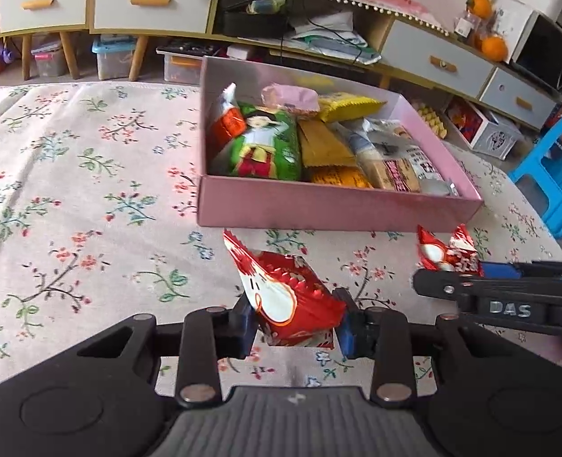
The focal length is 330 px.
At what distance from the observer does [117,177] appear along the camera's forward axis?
0.757 feet

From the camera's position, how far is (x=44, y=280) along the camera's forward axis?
163 millimetres

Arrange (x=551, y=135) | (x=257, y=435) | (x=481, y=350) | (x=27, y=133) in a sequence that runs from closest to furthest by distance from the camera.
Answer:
(x=257, y=435), (x=481, y=350), (x=27, y=133), (x=551, y=135)

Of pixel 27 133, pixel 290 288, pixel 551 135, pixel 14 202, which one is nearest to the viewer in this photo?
pixel 290 288

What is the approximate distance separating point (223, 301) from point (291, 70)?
10.37 inches

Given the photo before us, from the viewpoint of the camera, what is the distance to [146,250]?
19.8 cm

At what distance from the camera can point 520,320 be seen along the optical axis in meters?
0.12

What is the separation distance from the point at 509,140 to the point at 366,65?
0.77m

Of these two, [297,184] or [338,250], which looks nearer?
[297,184]

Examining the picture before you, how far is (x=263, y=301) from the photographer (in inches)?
4.62

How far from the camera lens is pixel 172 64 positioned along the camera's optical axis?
916 millimetres

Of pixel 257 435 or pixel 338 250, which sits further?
pixel 338 250

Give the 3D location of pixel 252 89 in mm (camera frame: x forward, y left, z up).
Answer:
(343, 33, 152)

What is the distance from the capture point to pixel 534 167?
1029 millimetres

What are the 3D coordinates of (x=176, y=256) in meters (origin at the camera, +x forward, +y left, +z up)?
(0.201, 0.066, -0.018)

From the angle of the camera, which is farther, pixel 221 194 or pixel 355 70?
pixel 355 70

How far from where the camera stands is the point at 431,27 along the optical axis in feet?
2.76

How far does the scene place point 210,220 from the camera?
21.8 cm

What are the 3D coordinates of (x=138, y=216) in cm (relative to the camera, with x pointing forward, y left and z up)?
(21.3, 9.8, 0.7)

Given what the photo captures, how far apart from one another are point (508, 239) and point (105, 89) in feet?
1.55

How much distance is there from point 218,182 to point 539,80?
56.09 inches

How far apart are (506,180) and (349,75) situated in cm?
72.4
